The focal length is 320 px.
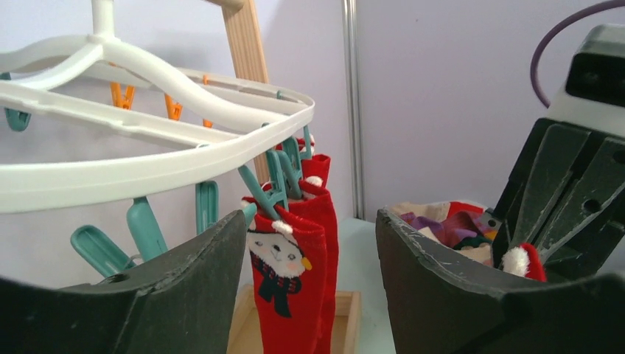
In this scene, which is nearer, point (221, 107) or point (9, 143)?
point (221, 107)

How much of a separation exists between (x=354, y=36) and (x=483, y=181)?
1.728 feet

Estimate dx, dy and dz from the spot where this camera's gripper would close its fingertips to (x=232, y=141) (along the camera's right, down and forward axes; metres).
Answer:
(-0.040, -0.037, 0.014)

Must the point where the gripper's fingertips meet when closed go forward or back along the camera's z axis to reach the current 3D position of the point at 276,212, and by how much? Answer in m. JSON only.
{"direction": "forward", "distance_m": 0.083}

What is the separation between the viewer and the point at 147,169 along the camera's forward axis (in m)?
0.122

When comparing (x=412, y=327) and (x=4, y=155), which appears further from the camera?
(x=4, y=155)

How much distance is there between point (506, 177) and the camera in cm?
76.4

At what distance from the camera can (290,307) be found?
0.263 metres

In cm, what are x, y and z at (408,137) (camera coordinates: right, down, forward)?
(26.7, -11.5, 89.2)

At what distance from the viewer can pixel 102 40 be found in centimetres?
24.4

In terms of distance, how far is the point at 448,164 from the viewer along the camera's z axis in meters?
0.842

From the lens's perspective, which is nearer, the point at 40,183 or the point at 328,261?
the point at 40,183

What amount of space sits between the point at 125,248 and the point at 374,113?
28.08 inches

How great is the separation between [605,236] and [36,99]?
14.35 inches

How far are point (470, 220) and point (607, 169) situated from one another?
52.1cm

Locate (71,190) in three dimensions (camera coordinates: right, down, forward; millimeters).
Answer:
(-82, 4, 106)

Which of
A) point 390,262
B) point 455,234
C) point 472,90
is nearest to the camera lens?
point 390,262

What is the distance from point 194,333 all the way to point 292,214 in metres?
0.152

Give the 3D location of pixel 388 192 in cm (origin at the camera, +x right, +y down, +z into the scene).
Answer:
(23.2, 4.5, 98.3)

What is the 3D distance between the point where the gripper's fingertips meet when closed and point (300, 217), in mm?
84

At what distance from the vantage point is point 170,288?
0.069m

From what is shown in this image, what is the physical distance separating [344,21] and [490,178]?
57.4 cm

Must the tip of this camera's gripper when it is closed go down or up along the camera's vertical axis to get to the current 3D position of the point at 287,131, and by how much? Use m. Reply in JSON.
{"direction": "up", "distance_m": 0.052}

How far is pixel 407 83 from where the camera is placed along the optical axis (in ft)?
2.793

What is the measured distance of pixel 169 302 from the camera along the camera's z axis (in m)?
0.068

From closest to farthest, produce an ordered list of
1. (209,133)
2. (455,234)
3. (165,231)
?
1. (209,133)
2. (165,231)
3. (455,234)

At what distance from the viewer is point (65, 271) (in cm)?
45.1
